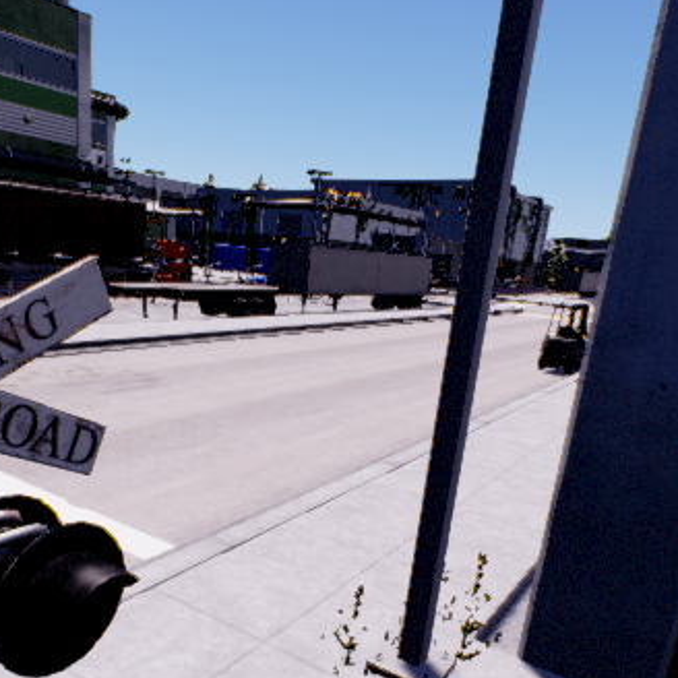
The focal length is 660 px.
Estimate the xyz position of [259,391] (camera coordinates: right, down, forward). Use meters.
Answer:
(-1.93, 1.35, 15.64)

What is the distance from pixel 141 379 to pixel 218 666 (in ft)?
39.1

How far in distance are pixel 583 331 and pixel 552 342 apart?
98.2 inches

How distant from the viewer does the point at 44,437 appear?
158 cm

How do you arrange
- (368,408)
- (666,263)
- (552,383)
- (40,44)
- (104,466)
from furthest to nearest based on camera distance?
(40,44) > (552,383) > (368,408) > (104,466) > (666,263)

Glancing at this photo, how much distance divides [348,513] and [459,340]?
4021mm

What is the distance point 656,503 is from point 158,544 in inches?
192

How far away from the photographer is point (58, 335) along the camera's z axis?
157 centimetres

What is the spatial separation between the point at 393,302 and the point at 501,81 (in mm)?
45056

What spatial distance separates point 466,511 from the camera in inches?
330

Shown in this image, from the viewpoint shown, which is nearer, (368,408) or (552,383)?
(368,408)

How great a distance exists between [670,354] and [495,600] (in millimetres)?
2835

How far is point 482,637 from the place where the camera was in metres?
5.65

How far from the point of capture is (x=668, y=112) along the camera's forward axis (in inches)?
181

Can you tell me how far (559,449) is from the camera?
12.1 meters

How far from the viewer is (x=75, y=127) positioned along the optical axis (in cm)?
4056

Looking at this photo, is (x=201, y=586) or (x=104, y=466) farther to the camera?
(x=104, y=466)

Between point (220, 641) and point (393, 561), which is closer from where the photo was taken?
point (220, 641)

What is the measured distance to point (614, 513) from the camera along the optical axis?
4769 mm

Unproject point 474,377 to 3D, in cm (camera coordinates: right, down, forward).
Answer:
(88, 30, 454)

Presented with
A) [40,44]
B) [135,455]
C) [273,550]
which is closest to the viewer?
[273,550]

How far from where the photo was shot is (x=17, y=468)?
28.7 feet

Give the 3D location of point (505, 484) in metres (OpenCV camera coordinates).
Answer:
(2.38, 2.18, 9.68)
